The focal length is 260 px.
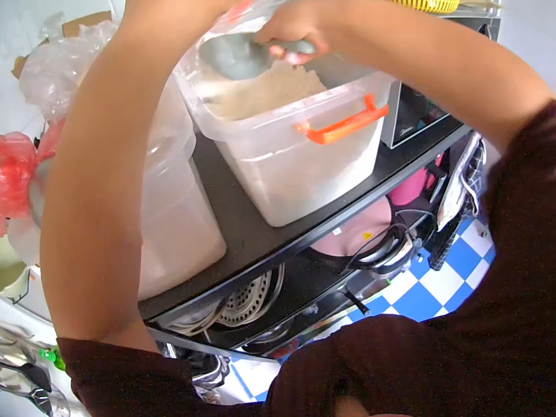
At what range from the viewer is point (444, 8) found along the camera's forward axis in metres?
0.229

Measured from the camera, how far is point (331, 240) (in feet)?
2.160

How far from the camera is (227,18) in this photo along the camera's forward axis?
1.122 feet

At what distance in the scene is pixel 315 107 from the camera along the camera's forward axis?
0.226 m

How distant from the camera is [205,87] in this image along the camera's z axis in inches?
20.90

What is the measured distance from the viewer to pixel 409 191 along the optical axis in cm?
72.1

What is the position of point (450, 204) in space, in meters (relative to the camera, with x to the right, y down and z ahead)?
(0.577, -0.005, 0.721)

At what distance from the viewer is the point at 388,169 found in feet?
1.411

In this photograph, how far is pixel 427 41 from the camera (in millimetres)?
144

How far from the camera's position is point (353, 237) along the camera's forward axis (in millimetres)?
654
